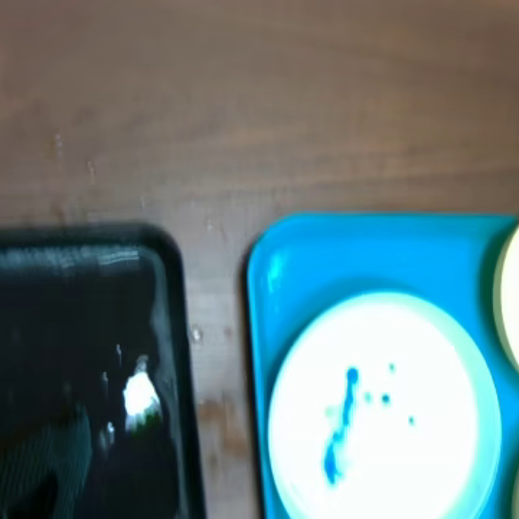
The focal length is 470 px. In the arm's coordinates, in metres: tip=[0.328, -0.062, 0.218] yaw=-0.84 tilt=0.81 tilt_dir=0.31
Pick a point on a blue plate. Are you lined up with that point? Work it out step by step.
Blue plate: at (381, 404)
Spot straight below the gripper: (177, 400)
Gap right in the image ≈ 0.147 m
Gap up in the image ≈ -0.003 m
Image right, in the arm's axes = (cos(yaw), sin(yaw)) = (cos(-0.84), sin(-0.84)) = (0.667, -0.745)
Image up, in the arm's axes = (-sin(yaw), cos(yaw)) = (0.745, 0.667)
Move = gap right · image right + gap up · image up = 0.147 · (0.667, -0.745) + (-0.003) · (0.745, 0.667) = (0.096, -0.112) m
Target = tip + move = (0.328, -0.062) + (0.096, -0.112) = (0.424, -0.174) m
Length of the move = √(0.096² + (-0.112)²) = 0.148 m
Lined up (within 0.02 m)? 0.148 ≥ 0.02, so no
